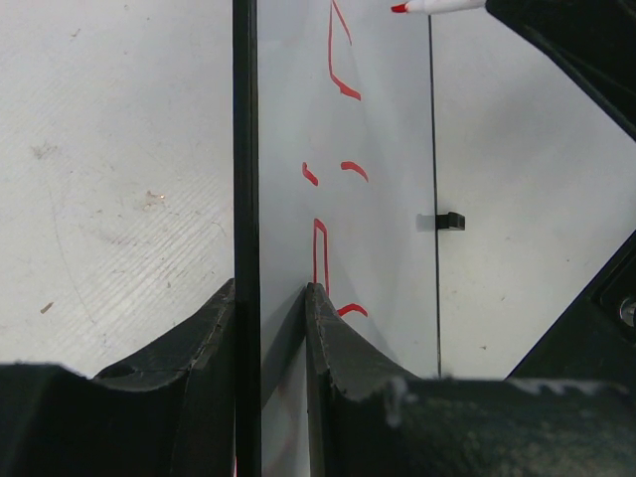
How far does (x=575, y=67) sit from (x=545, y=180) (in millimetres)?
310

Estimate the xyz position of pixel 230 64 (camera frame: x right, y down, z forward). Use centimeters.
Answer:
(-7.7, -15.1, 36.9)

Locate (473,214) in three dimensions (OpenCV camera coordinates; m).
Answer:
(0.146, -0.023, 0.417)

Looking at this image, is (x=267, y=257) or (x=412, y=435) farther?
(x=267, y=257)

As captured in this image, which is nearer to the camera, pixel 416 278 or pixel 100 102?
pixel 416 278

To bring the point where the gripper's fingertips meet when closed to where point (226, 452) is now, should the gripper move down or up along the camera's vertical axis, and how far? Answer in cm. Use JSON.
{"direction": "down", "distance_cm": 3.5}

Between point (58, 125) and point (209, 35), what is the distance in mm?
148

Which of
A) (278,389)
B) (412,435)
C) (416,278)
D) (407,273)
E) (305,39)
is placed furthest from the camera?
(416,278)

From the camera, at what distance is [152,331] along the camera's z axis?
35.2 cm

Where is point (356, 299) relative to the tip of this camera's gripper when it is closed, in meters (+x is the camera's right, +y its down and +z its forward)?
(0.033, 0.009, 0.051)

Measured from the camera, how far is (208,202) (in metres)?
0.36

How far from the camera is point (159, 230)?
0.35 m

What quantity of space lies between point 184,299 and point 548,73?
0.41m

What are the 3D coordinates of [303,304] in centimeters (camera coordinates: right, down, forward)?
(-0.5, 2.3, 14.8)

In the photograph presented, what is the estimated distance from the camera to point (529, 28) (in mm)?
151

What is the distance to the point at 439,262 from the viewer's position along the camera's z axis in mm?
409

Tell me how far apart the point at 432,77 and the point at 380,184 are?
217 millimetres

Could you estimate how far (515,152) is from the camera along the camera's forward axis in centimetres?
42.7

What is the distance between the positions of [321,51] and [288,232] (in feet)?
0.27

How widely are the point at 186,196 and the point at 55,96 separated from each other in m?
0.13

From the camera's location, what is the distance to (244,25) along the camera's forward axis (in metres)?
0.13

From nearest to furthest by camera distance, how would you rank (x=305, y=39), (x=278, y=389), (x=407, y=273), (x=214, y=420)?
(x=214, y=420)
(x=278, y=389)
(x=305, y=39)
(x=407, y=273)

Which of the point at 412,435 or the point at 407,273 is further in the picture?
the point at 407,273

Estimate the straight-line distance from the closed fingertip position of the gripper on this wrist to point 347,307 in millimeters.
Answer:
50

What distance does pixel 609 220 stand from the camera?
0.45m

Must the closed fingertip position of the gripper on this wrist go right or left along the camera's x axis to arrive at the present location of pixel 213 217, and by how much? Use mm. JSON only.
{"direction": "left", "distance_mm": 75}

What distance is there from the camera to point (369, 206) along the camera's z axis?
224 mm
